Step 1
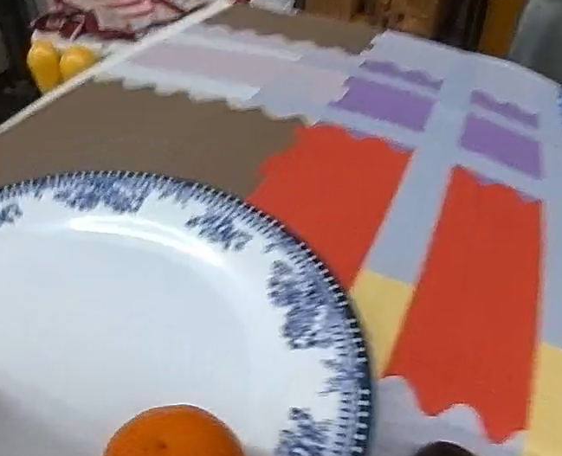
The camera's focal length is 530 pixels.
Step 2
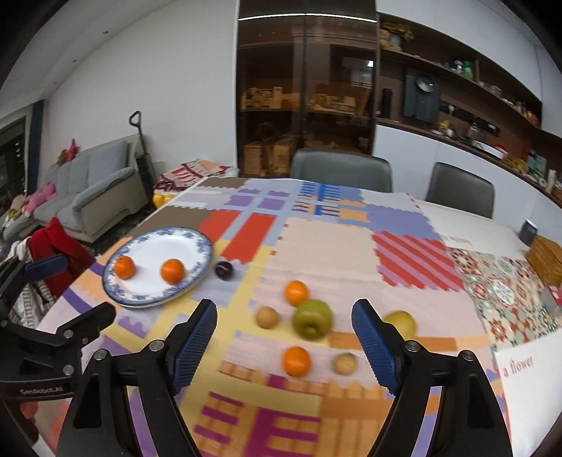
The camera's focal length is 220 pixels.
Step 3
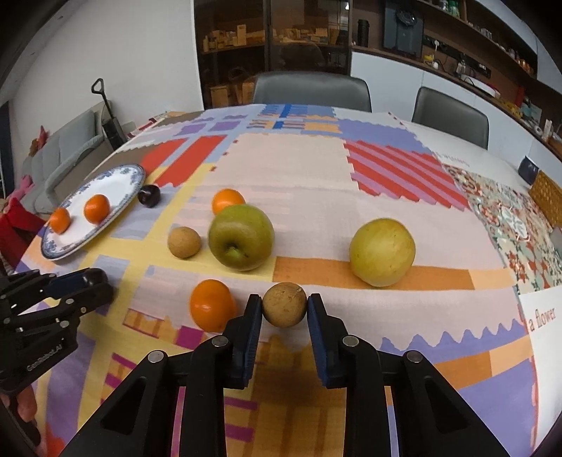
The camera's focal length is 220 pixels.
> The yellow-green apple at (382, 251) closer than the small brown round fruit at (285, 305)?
Nope
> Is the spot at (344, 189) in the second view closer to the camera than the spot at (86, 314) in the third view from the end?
Nope
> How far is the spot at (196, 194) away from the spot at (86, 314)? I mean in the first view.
Around 3.1 inches
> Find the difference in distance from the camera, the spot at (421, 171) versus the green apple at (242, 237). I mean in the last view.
Around 5.7 inches
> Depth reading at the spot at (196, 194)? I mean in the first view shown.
Around 9.6 inches
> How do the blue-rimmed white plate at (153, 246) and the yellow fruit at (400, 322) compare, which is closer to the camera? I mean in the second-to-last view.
The yellow fruit
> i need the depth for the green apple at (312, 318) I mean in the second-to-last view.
Around 8.8 inches
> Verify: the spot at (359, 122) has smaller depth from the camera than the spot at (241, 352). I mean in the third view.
Nope
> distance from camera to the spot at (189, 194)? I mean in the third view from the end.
Around 9.6 inches
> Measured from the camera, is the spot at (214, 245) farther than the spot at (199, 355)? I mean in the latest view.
Yep
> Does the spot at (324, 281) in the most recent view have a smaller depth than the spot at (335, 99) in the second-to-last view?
Yep
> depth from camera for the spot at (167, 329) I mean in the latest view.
Around 5.3 inches
